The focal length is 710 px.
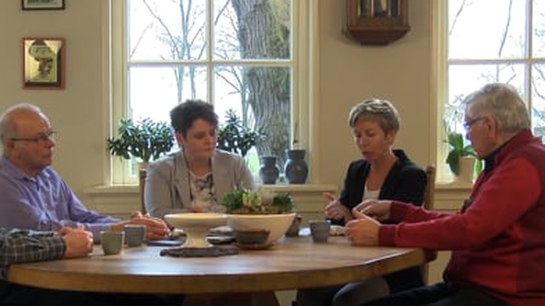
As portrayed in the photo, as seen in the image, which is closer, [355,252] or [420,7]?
[355,252]

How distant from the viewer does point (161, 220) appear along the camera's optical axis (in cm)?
235

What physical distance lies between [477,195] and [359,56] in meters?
1.61

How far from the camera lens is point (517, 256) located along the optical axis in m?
1.88

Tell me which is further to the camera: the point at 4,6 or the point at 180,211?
the point at 4,6

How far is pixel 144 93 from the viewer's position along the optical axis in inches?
140

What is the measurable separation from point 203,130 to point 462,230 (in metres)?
1.17

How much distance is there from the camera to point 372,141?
102 inches

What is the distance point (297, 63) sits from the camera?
3563mm

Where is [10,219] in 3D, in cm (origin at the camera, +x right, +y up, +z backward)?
(-79, -20, -211)

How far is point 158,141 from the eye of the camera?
10.7ft

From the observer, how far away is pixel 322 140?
135 inches

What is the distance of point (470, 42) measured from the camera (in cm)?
370

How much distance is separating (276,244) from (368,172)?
799mm

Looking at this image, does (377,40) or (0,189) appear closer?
(0,189)

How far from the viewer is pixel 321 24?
3.43 m

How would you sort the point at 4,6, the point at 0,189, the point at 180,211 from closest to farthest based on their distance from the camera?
the point at 0,189 → the point at 180,211 → the point at 4,6

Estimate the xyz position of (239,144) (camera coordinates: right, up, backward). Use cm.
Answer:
(-16, 4, -335)

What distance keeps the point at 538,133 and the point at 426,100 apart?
0.69 metres

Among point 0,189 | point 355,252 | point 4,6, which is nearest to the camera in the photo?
point 355,252

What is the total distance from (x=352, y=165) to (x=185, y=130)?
659 millimetres

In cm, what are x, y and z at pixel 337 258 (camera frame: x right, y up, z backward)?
(15, -25, -167)

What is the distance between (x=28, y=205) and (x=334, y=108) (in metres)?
1.70
